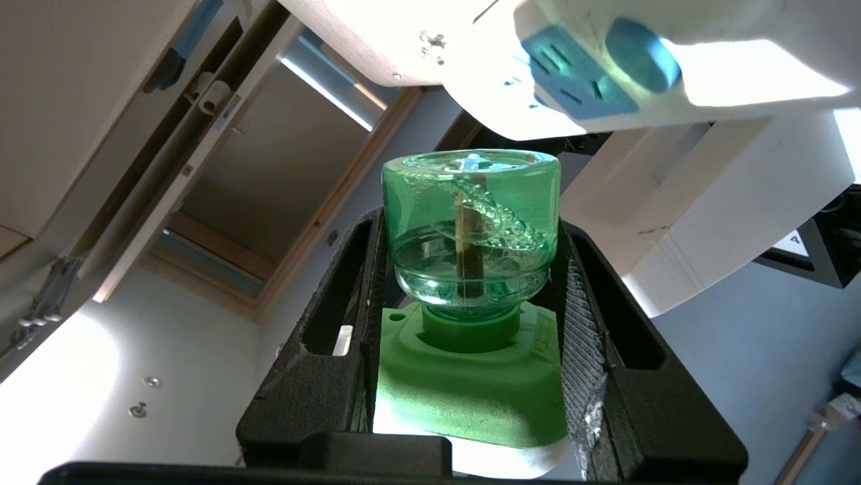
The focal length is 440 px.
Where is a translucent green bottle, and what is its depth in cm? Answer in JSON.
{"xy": [471, 197], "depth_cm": 10.5}
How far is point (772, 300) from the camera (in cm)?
124.9
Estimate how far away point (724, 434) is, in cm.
6.7
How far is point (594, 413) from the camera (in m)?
0.085
